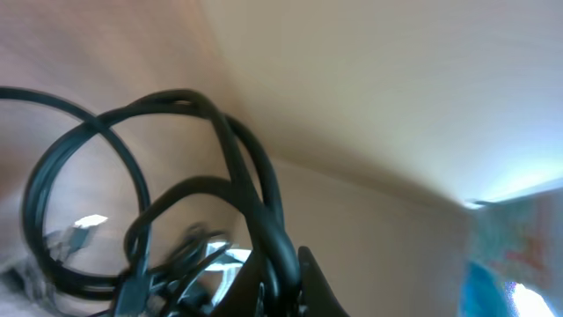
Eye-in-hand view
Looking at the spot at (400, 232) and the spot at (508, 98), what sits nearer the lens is the spot at (508, 98).
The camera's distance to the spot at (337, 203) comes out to 104 cm.
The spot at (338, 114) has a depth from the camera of 65 cm.
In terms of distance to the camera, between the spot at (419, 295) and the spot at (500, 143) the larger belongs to the spot at (419, 295).
